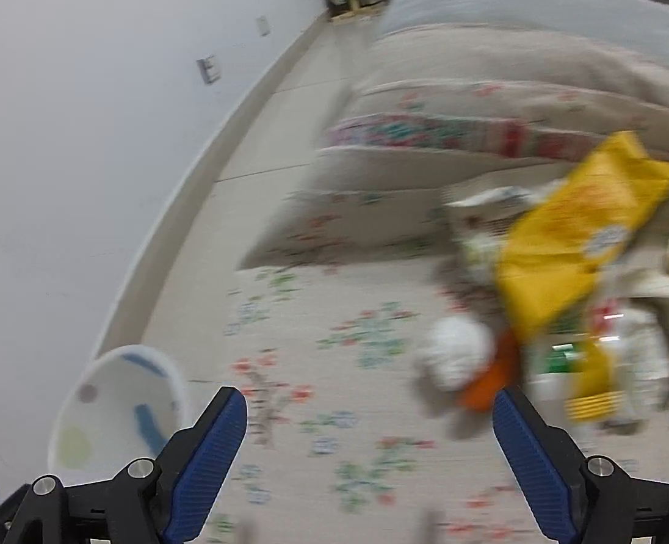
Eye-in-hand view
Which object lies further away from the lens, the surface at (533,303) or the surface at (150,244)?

the surface at (150,244)

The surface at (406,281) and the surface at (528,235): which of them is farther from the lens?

the surface at (406,281)

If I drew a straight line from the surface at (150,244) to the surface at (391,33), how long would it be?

71.5 centimeters

